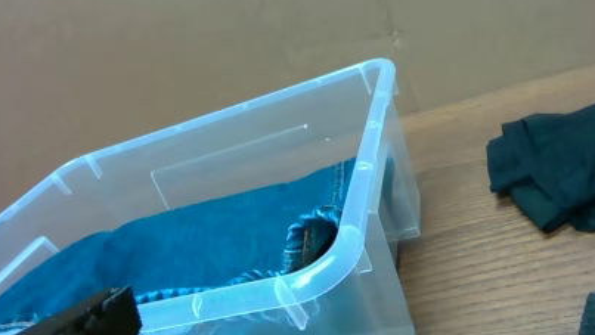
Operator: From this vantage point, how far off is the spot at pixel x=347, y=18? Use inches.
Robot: 23.4 in
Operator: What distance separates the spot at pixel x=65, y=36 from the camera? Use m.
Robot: 0.726 m
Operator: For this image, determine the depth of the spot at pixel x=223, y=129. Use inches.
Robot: 19.2 in
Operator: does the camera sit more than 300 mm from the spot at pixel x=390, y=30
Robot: yep
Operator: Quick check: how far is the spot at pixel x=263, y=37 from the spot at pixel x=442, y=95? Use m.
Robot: 0.249 m
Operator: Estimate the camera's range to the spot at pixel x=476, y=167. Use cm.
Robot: 45.5 cm
